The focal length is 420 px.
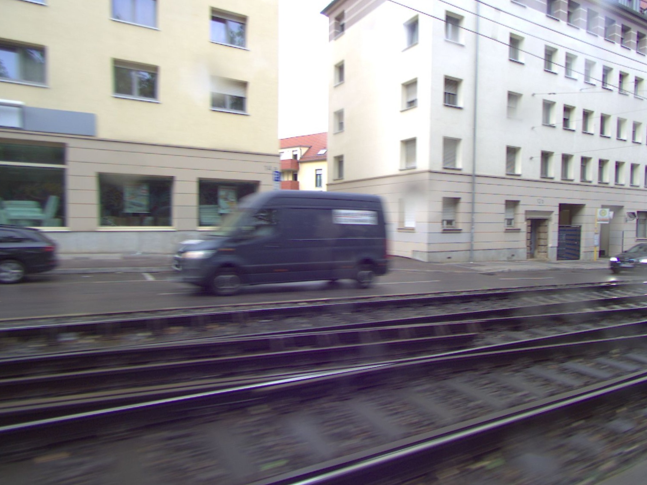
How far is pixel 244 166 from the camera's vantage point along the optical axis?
19.1m

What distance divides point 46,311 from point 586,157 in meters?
30.8

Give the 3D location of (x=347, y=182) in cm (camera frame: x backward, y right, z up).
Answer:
(-2673, 153, 368)

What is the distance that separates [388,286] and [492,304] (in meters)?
3.91

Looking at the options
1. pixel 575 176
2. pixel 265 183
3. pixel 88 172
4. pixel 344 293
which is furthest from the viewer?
pixel 575 176

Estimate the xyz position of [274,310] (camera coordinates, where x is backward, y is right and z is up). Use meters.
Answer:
(-7.25, -0.84, -1.11)

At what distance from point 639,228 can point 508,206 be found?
50.6 ft

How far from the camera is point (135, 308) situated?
700cm

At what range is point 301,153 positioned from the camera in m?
57.4

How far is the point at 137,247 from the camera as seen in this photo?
1708 centimetres

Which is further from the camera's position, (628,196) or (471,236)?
(628,196)

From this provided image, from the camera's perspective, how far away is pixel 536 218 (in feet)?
84.0

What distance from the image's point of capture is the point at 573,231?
27.2 metres

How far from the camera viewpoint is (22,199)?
37.0 metres

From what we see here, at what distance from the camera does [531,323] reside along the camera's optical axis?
722 centimetres

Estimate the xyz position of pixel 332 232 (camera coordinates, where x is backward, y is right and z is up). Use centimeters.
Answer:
(-1126, 24, 26)

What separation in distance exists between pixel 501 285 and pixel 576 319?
3774 millimetres

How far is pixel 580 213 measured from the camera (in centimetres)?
2738

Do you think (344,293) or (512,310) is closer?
(512,310)

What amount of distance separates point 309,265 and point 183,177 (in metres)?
9.41

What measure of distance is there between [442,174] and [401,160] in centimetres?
255

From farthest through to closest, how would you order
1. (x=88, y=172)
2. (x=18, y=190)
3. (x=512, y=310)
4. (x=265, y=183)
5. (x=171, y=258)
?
(x=18, y=190) > (x=265, y=183) > (x=88, y=172) > (x=171, y=258) > (x=512, y=310)
